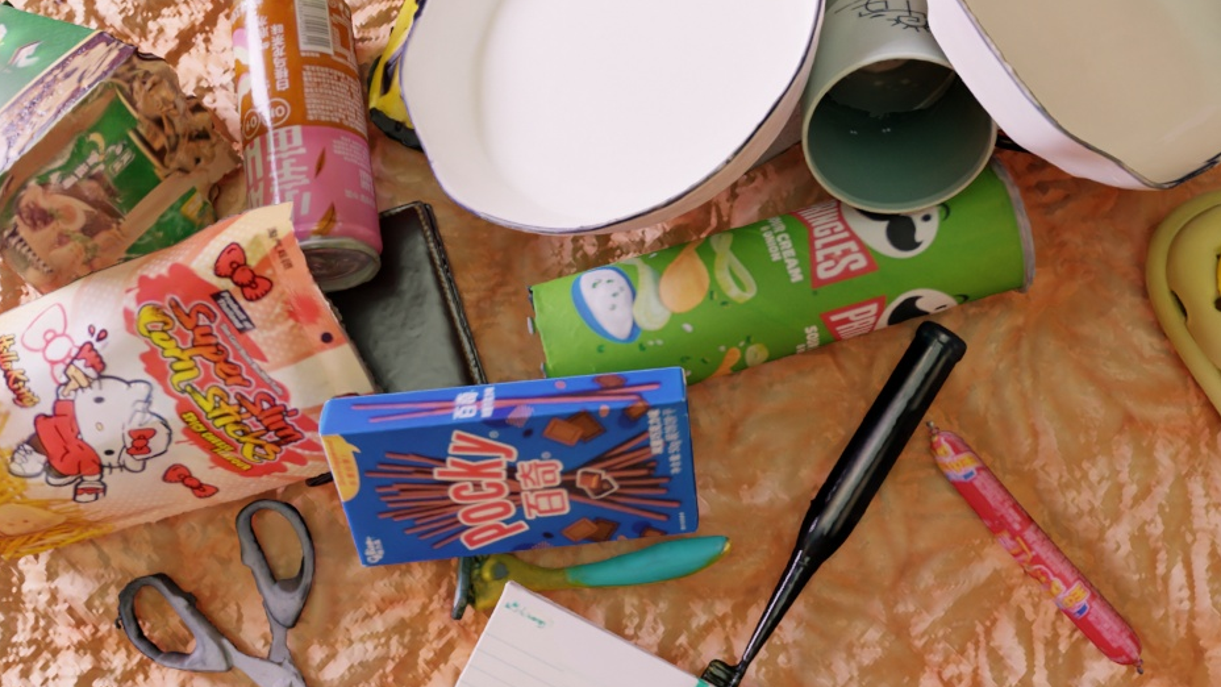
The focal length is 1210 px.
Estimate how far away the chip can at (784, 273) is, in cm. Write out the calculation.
Opposite edges: (543, 353), (1028, 215)
Physical size parallel to the image plane ~ 24.2 cm
Apparent size = sqrt((1028 - 543)**2 + (353 - 215)**2) = 504 px
Distance from the camera = focal length * physical size / apparent size = 1210 * 24.2 / 504 = 58.1 cm
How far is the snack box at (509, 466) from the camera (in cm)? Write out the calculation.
Opposite edges: (334, 483), (693, 452)
Physical size parallel to the image plane ~ 16.2 cm
Apparent size = sqrt((693 - 334)**2 + (483 - 452)**2) = 360 px
Distance from the camera = focal length * physical size / apparent size = 1210 * 16.2 / 360 = 54.5 cm
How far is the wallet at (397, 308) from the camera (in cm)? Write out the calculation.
Opposite edges: (384, 210), (441, 387)
Physical size parallel to the image plane ~ 9.2 cm
Apparent size = sqrt((441 - 384)**2 + (387 - 210)**2) = 186 px
Distance from the camera = focal length * physical size / apparent size = 1210 * 9.2 / 186 = 59.8 cm
